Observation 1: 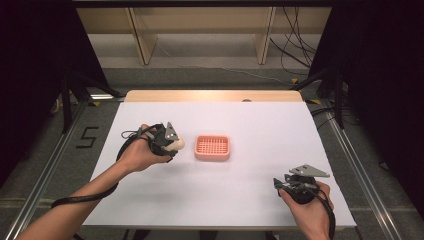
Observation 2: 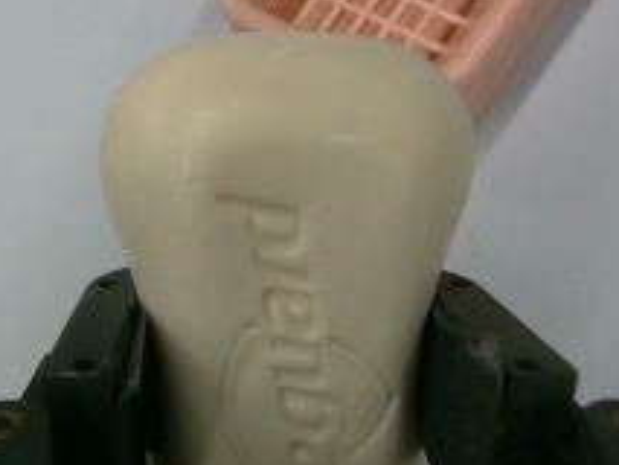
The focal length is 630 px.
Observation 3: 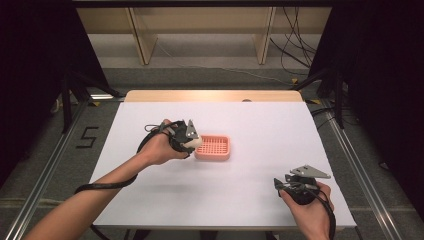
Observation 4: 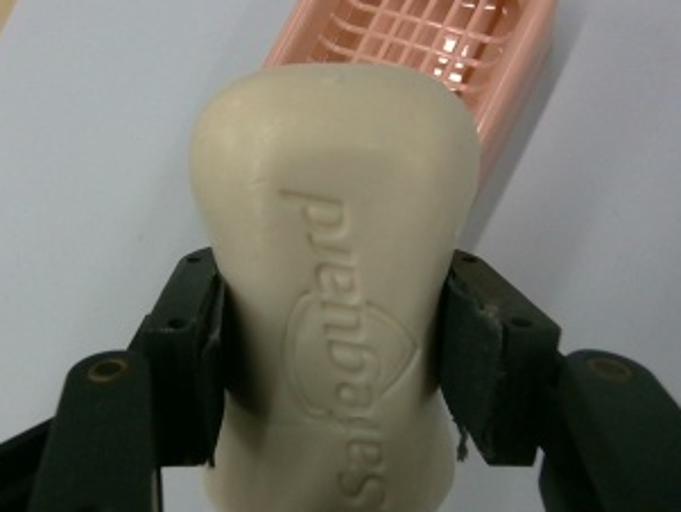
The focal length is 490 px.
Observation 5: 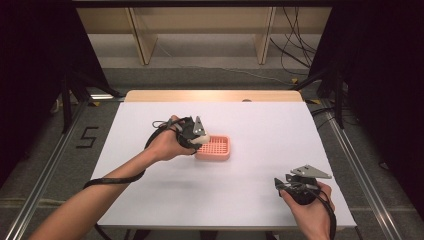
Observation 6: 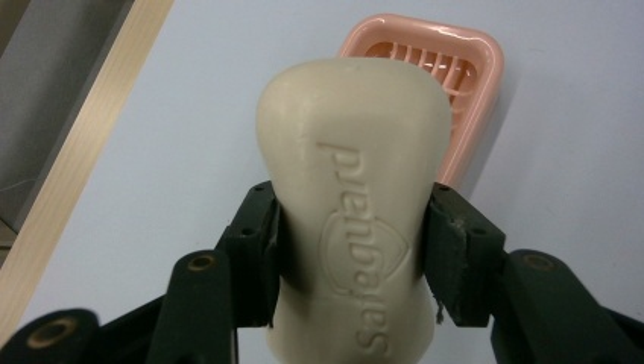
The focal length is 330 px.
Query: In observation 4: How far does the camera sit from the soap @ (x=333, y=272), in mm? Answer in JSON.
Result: {"result_mm": 79}
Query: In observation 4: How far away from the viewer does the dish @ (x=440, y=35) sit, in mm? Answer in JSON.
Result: {"result_mm": 190}
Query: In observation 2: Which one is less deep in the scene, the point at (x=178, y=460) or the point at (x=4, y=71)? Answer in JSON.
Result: {"result": "point at (x=178, y=460)"}
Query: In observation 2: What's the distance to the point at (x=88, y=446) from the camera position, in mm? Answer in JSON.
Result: {"result_mm": 69}
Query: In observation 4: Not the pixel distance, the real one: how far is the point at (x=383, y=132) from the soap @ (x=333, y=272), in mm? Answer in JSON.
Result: {"result_mm": 23}
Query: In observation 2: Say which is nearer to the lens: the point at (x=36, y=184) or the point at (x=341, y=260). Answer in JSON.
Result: {"result": "point at (x=341, y=260)"}
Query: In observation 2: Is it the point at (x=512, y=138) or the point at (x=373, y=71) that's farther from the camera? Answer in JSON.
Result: {"result": "point at (x=512, y=138)"}
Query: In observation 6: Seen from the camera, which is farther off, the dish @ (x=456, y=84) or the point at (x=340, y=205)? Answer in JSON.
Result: {"result": "dish @ (x=456, y=84)"}
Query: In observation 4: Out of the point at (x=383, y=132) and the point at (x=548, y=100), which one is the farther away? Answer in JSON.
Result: {"result": "point at (x=548, y=100)"}
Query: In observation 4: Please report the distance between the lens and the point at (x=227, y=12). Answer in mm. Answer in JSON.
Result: {"result_mm": 233}
